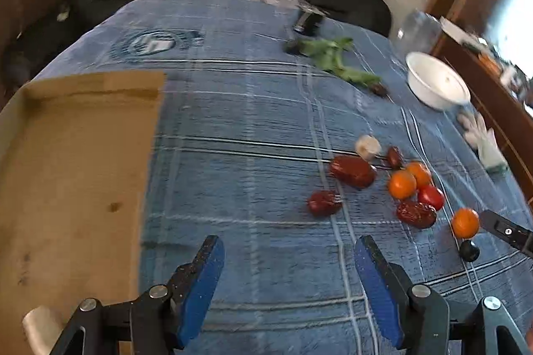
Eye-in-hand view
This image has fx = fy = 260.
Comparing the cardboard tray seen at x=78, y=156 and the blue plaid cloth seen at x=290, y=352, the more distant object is the cardboard tray.
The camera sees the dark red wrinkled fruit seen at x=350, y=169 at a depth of 24.1 centimetres.
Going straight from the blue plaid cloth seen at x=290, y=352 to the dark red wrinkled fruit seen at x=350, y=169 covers 16.9 centimetres.
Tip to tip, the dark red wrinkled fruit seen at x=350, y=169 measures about 4.6 centimetres.
